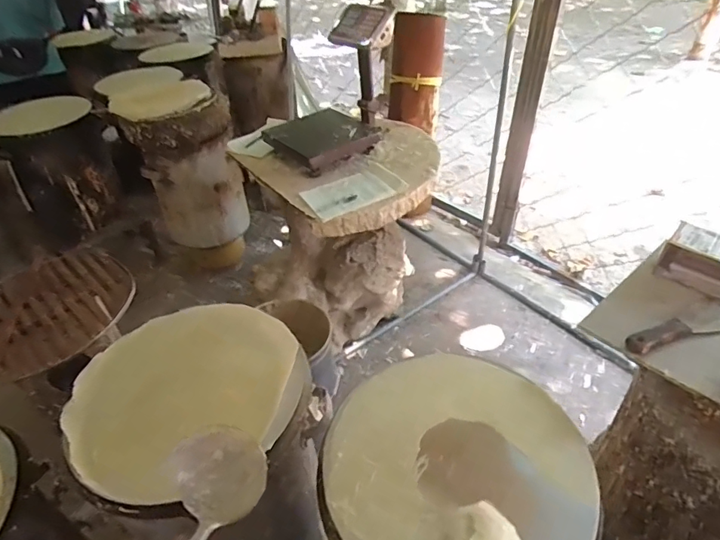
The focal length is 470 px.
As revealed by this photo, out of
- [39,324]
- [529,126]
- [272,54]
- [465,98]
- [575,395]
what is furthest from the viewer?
[465,98]

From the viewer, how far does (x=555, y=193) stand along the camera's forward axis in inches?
107.21

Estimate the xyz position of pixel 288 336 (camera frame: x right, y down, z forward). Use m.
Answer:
(-0.132, 0.122, 0.888)

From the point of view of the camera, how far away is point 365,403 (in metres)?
0.780

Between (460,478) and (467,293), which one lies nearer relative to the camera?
(460,478)

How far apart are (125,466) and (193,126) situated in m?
1.447

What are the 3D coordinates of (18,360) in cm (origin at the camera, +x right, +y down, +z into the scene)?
(-73.3, 19.4, 103.7)

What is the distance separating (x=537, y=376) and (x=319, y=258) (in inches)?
37.15

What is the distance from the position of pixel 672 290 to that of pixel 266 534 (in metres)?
0.865

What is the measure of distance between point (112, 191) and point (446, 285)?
1.747m

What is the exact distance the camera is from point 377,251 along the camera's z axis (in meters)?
1.752

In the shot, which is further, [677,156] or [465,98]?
[465,98]

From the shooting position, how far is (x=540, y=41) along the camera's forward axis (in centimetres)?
202.5

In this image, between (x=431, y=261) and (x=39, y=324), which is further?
(x=431, y=261)

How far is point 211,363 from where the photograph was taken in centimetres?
90.2

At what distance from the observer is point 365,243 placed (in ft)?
5.731

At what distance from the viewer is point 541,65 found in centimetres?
208.6

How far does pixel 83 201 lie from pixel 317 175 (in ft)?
4.363

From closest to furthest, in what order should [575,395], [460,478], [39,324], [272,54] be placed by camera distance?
[460,478] → [39,324] → [575,395] → [272,54]

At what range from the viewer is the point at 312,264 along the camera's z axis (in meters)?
1.787

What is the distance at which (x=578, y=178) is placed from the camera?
2591 mm

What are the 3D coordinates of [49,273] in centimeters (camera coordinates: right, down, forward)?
(-79.8, 0.8, 123.5)

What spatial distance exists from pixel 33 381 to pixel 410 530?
858 mm
